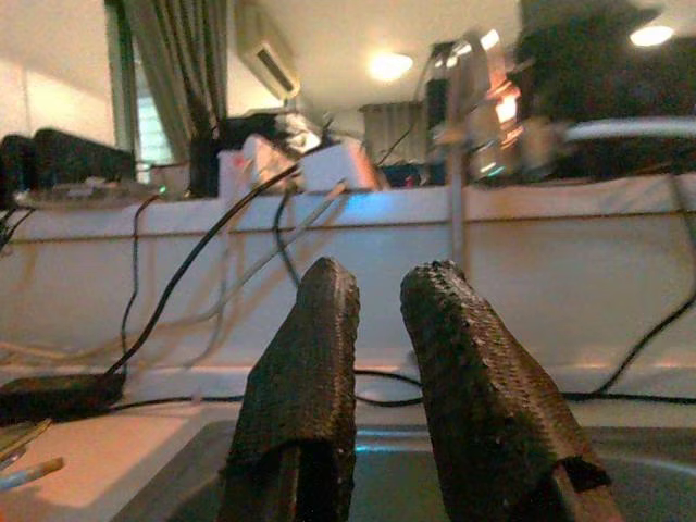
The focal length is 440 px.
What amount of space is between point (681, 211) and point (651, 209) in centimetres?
3.2

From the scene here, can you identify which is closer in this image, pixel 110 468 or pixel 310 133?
pixel 110 468

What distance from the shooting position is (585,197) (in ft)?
1.420

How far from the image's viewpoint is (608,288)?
1.505 feet

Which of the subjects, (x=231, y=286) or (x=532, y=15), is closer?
(x=231, y=286)

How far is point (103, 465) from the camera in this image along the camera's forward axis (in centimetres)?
39.0

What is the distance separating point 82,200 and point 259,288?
0.699ft

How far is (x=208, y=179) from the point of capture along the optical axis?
0.561 meters

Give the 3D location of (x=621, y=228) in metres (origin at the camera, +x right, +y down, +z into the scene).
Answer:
(0.283, -0.028, 0.454)

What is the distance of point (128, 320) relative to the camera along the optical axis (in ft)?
1.712

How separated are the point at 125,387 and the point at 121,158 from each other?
385 millimetres

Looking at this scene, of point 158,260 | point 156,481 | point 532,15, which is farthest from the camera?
point 532,15

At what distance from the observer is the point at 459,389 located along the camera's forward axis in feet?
0.221

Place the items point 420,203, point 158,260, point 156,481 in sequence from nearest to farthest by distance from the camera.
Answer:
point 156,481, point 420,203, point 158,260

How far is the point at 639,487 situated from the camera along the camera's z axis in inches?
14.33

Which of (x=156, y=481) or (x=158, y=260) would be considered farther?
(x=158, y=260)

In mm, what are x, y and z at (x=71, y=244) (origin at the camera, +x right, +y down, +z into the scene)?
(-338, -14, 532)

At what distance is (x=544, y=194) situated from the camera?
0.436m

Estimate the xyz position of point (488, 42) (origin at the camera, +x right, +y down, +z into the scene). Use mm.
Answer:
(87, -133, 273)

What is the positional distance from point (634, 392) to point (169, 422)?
491 mm

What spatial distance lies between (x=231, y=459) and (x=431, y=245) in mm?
433

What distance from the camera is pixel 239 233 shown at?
49.9 cm

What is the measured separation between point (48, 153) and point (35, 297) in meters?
0.188
